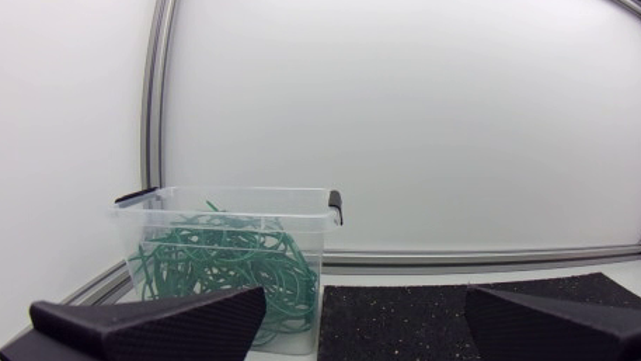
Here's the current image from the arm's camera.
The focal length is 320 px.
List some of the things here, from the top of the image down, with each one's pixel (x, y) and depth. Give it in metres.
clear plastic bin: [177, 240]; 0.298 m
green cable: [201, 253]; 0.302 m

